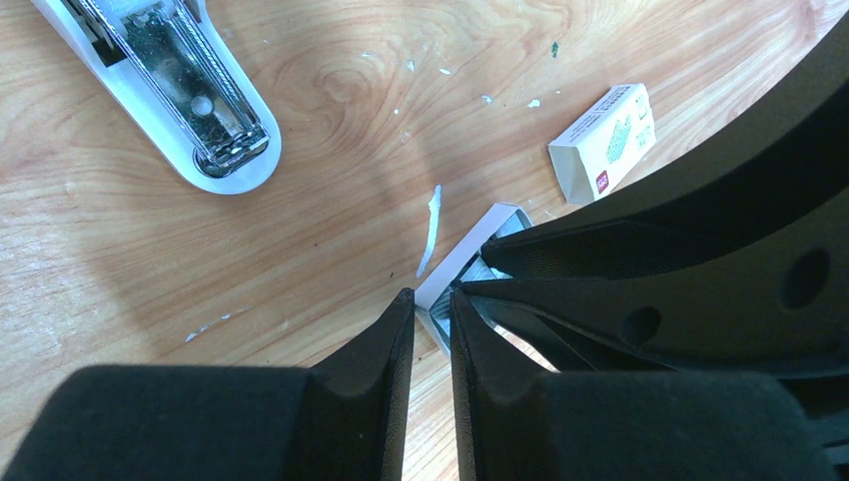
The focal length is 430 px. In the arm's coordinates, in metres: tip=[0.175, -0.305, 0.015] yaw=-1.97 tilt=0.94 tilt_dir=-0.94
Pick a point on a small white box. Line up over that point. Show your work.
Small white box: at (597, 150)
Going straight down, the gripper lands at: (428, 298)
Error right in the image ≈ 0.078 m
Error up in the image ≈ 0.055 m
Image right, in the arm's axes = (cos(yaw), sin(yaw)) = (cos(-1.97), sin(-1.97)) = (-0.389, -0.921)
Image up, in the arm's axes = (-sin(yaw), cos(yaw)) = (0.921, -0.389)
Move = error right × image right + error up × image up = 0.078 × (-0.389, -0.921) + 0.055 × (0.921, -0.389) = (0.020, -0.093) m
New position = tip + move = (0.175, -0.305) + (0.020, -0.093) = (0.195, -0.398) m
Distance to move = √(0.020² + (-0.093)²) = 0.095 m
Already lined up (within 0.02 m)? 0.095 ≥ 0.02, so no
